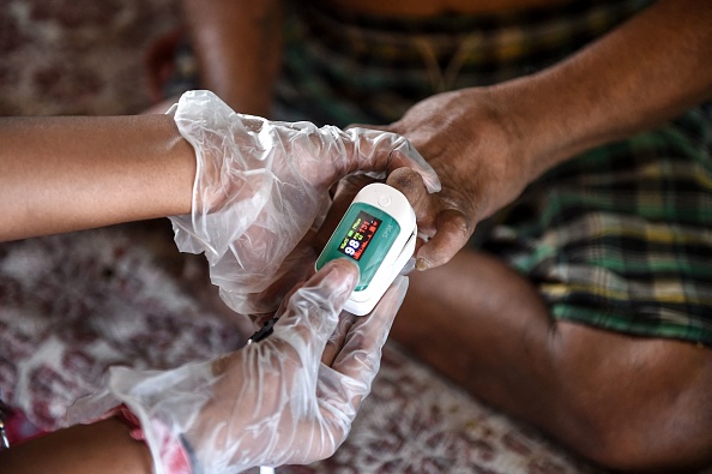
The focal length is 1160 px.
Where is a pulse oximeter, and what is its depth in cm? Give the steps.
Location: (373, 243)
Endpoints: (355, 313), (387, 185)
Size in the image = √((387 − 355)² + (313 − 185)²) = 132 px
True size ≈ 5.5 cm
Depth = focal length × true size ÷ size in the image = 1160 × 5.5 ÷ 132 = 48.3 cm
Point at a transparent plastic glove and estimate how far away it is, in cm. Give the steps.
Location: (270, 192)
Endpoints: (181, 250), (387, 132)
Size in the image = √((387 − 181)² + (250 − 132)²) = 237 px
True size ≈ 10.3 cm
Depth = focal length × true size ÷ size in the image = 1160 × 10.3 ÷ 237 = 50.4 cm
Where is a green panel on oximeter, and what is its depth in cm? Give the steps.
Location: (362, 240)
Endpoints: (319, 269), (384, 213)
Size in the image = √((384 − 319)² + (269 − 213)²) = 86 px
True size ≈ 3.6 cm
Depth = focal length × true size ÷ size in the image = 1160 × 3.6 ÷ 86 = 48.6 cm
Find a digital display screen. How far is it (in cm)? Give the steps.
Location: (360, 235)
Endpoints: (347, 255), (372, 216)
Size in the image = √((372 − 347)² + (255 − 216)²) = 46 px
True size ≈ 1.9 cm
Depth = focal length × true size ÷ size in the image = 1160 × 1.9 ÷ 46 = 47.9 cm
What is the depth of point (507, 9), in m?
0.652
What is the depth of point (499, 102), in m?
0.584
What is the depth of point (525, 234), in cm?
62.8
